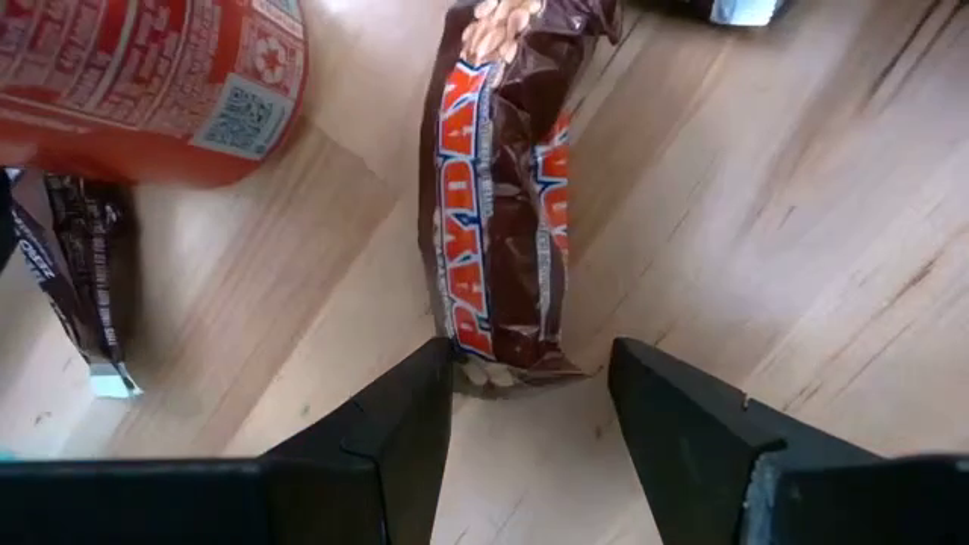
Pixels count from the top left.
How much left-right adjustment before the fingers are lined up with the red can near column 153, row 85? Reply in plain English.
The sideways correction needed to align the end effector with the red can near column 153, row 85 is 2.8 inches to the left.
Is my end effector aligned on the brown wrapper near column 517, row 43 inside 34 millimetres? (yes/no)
No
